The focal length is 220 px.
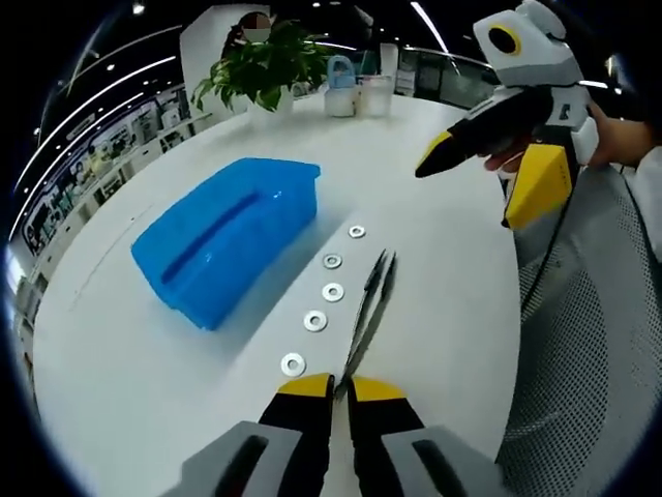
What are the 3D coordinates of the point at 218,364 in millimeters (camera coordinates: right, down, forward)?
(-89, 71, 128)

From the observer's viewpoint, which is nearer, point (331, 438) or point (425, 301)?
point (331, 438)

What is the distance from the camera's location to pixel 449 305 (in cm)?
15.2

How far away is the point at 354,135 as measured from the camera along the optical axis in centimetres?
41.2

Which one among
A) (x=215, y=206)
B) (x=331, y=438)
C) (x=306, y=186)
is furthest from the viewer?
(x=215, y=206)

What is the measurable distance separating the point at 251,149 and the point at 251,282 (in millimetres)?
374

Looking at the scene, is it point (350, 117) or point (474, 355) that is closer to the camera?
point (474, 355)

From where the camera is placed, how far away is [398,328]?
0.472ft

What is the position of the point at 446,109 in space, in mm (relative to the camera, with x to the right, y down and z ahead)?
(537, -812, 814)

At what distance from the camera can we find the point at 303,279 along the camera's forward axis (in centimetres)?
17.4

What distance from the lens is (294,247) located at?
0.20m

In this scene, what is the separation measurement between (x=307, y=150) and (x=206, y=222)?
23.9cm

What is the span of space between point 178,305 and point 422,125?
2.170 feet

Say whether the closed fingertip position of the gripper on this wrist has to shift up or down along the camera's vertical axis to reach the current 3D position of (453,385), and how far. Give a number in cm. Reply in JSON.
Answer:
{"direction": "down", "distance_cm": 1.9}

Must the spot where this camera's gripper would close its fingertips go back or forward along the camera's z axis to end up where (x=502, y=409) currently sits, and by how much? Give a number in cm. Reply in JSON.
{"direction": "back", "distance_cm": 2.0}

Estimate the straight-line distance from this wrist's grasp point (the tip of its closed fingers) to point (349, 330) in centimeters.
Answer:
3.3

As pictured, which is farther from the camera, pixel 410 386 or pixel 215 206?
pixel 215 206

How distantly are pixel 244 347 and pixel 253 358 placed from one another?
0.46 inches

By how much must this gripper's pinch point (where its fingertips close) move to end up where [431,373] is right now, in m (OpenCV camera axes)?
(0.055, 0.011, 0.006)

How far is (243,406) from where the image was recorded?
0.362 feet

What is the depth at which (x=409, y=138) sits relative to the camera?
0.40 metres

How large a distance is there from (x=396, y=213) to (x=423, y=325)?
0.13 m

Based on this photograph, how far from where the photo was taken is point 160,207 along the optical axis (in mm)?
280

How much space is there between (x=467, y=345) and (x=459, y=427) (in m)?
0.06

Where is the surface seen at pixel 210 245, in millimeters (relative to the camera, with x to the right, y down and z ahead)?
(-138, -22, 199)

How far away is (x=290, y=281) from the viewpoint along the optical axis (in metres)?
0.17

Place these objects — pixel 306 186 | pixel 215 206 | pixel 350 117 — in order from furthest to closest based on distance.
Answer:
1. pixel 350 117
2. pixel 215 206
3. pixel 306 186
